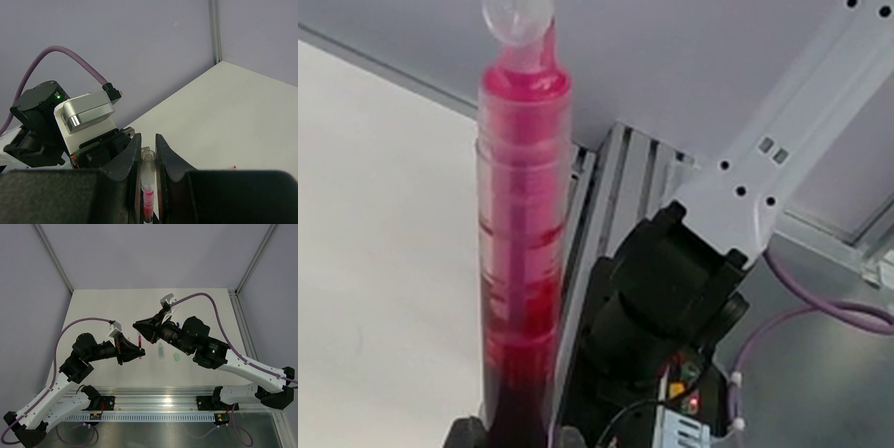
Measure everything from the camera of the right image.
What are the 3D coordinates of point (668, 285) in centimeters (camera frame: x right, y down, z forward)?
(4.4, 3.9, 51.9)

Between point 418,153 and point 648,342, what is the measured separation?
0.885ft

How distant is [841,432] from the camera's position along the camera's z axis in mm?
677

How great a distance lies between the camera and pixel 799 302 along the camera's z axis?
2.566ft

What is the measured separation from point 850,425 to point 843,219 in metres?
0.265

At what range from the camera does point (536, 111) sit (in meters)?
0.085

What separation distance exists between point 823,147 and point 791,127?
0.021 meters

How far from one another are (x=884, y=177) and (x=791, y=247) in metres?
0.115

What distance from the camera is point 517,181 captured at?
0.293ft

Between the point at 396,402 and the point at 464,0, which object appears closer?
the point at 396,402

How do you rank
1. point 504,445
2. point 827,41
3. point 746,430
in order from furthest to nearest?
point 746,430
point 827,41
point 504,445

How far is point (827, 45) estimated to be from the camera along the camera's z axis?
47.6cm

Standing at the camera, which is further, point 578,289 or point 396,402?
point 578,289

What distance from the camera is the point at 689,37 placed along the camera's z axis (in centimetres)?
80.3

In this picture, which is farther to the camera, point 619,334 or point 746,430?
point 746,430

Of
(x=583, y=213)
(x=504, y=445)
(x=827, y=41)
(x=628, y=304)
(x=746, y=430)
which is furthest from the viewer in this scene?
(x=583, y=213)

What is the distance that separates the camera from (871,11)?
0.466m

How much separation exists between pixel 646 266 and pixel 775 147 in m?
0.104

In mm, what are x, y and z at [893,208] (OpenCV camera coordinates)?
(299, -13, 865)

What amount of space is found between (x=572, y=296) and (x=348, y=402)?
21.9 cm

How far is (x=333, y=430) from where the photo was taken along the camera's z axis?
0.482 m

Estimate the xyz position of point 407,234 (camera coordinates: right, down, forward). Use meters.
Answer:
(-0.144, 0.008, 0.629)

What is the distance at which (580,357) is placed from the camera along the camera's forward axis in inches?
23.32
